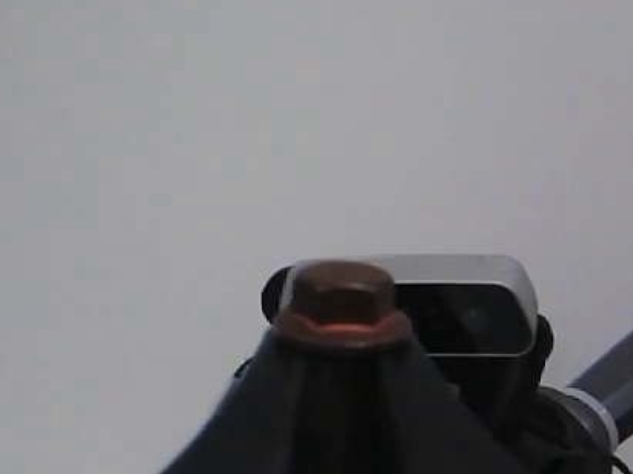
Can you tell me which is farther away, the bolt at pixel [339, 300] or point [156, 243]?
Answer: point [156, 243]
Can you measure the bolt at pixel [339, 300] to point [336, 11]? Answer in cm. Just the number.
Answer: 52.0
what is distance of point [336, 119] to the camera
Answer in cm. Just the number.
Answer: 61.5
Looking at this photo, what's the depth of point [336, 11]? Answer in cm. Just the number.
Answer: 58.6
